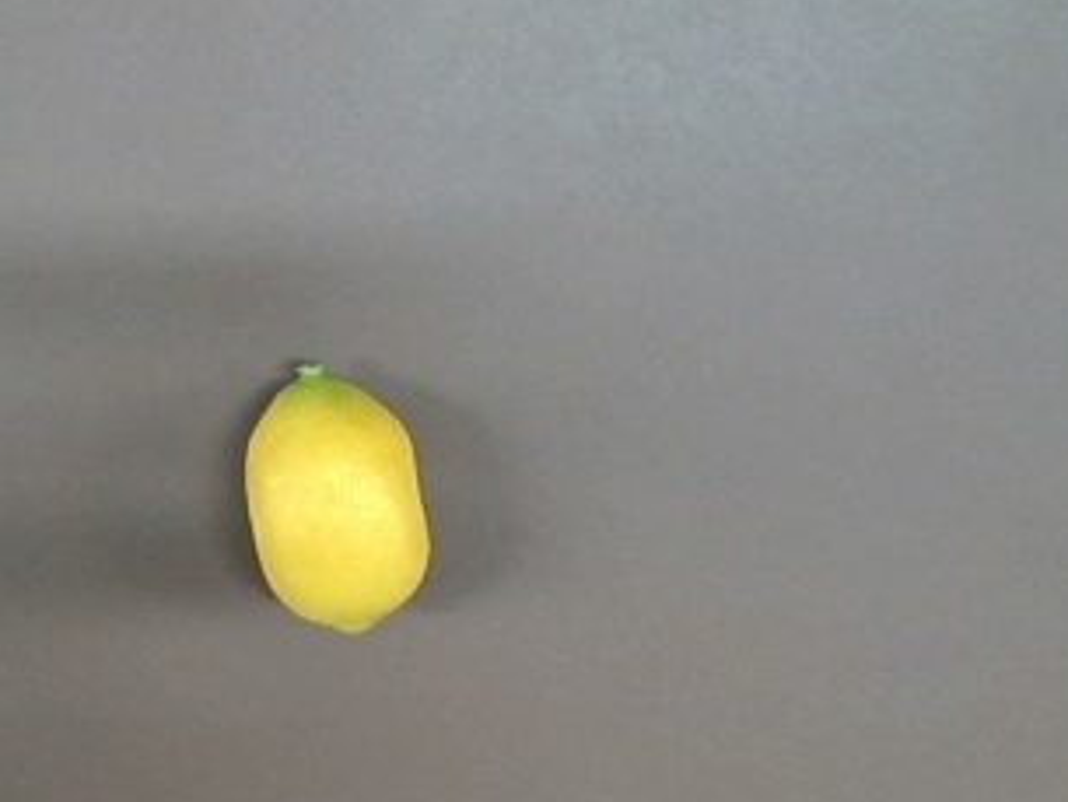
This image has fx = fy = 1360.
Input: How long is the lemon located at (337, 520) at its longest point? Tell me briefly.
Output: 9.5 centimeters.
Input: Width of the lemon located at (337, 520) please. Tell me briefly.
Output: Maybe 5.7 centimeters.
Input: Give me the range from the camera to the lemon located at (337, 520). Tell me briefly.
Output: That's 44.5 centimeters.
